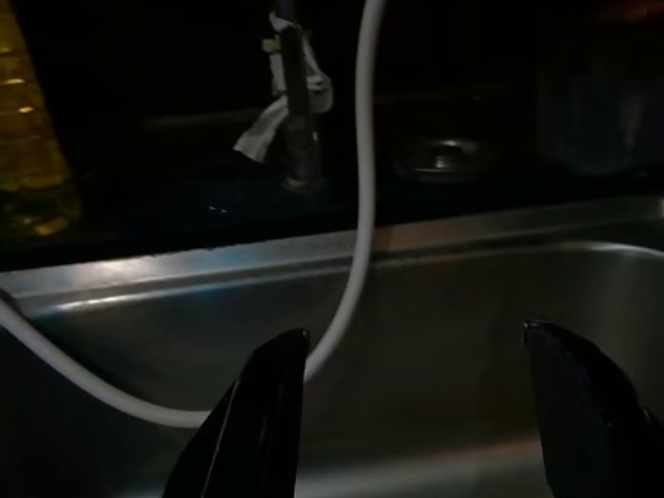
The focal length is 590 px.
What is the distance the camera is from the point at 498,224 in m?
0.394

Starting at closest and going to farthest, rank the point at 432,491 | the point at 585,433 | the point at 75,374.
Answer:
the point at 585,433
the point at 75,374
the point at 432,491

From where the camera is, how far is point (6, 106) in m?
0.387

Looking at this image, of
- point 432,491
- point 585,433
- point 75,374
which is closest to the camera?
point 585,433

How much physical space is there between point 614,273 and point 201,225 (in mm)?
282

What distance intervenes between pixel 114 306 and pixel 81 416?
8.0 centimetres

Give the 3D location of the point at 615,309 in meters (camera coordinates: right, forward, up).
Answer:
(0.195, 0.388, -0.041)

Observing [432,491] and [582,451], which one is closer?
[582,451]

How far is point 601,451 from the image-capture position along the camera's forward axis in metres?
0.075

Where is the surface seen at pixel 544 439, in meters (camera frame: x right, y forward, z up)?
(0.037, 0.099, -0.033)

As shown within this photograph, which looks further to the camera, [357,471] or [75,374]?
[357,471]

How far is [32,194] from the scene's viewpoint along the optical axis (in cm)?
40.9

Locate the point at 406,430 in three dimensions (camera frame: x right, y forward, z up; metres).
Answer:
(0.056, 0.433, -0.137)

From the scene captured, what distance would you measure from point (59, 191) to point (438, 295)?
0.879 ft

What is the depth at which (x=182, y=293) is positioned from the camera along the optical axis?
15.10 inches

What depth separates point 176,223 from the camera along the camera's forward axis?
409 mm

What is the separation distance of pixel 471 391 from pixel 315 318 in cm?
13.2

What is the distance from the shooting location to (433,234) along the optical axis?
1.285ft

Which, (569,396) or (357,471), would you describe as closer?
(569,396)

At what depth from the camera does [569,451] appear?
8.5 cm

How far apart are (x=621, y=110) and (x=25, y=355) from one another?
1.379ft

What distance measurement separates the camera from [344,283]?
38.9 cm

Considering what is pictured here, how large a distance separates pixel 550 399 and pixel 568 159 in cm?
35.5
